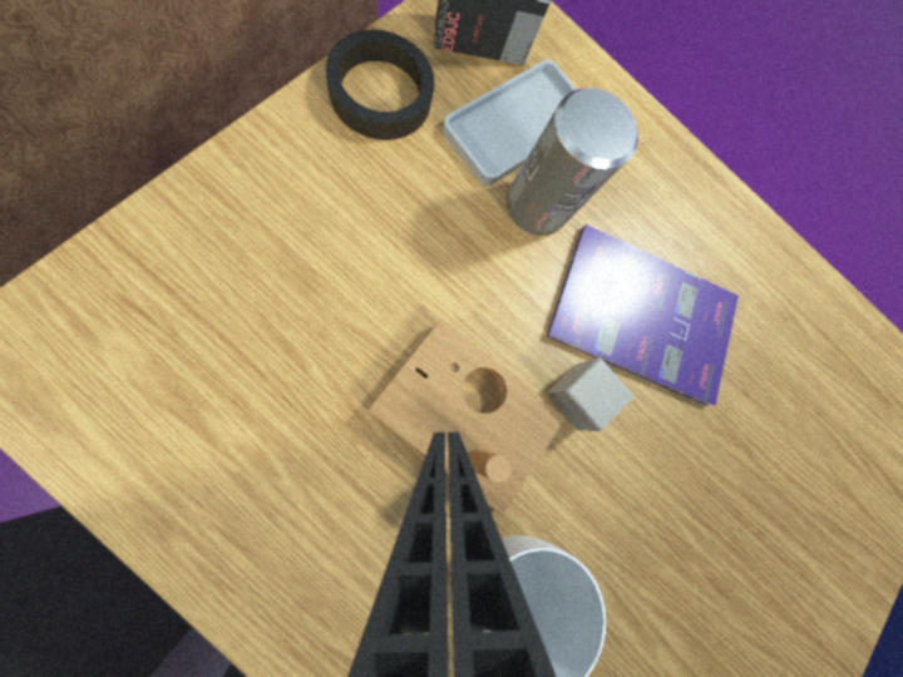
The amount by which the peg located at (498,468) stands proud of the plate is 62 millimetres.
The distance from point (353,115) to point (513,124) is 162 millimetres.
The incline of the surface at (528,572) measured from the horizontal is 0 deg.
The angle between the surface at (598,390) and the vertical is 90 deg.
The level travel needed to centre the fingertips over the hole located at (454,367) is 64 millimetres.
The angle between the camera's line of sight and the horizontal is 75 deg.
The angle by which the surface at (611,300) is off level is 0 deg.
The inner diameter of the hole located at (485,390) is 39 millimetres.
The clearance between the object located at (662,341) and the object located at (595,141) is 19 millimetres.
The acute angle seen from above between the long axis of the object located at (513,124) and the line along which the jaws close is 37 deg.
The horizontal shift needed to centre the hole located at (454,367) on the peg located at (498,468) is 77 millimetres.
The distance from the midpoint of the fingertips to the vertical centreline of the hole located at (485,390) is 74 millimetres.
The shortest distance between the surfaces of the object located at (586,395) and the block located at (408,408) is 8 millimetres.
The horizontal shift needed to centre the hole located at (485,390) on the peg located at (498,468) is 57 millimetres.
